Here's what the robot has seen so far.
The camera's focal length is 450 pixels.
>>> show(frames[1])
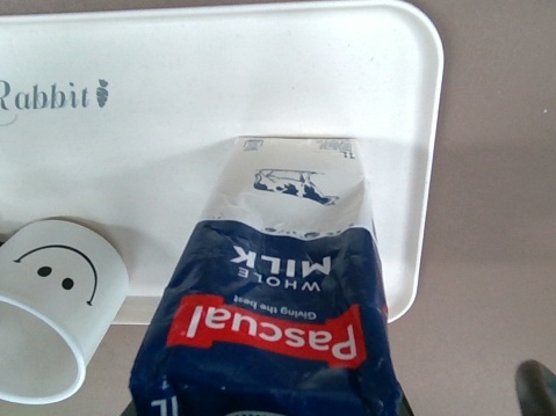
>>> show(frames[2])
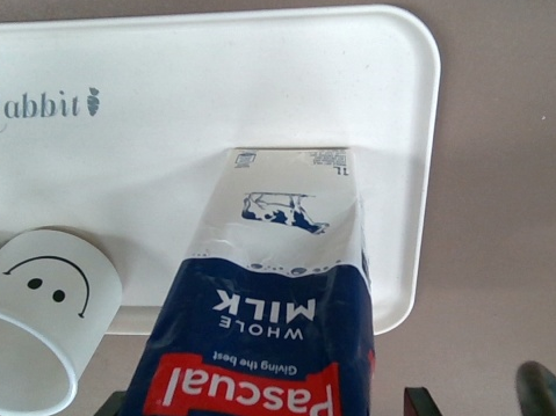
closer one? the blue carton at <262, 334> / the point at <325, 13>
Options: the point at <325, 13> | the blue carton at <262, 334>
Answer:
the blue carton at <262, 334>
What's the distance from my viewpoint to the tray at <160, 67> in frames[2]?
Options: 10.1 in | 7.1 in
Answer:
10.1 in
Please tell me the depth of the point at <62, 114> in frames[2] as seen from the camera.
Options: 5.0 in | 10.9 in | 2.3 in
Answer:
10.9 in
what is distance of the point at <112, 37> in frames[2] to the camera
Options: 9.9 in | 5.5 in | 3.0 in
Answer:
9.9 in
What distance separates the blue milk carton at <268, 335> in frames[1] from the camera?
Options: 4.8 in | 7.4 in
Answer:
4.8 in
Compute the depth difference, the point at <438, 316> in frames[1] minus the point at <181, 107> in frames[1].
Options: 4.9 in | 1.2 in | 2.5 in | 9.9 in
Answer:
2.5 in
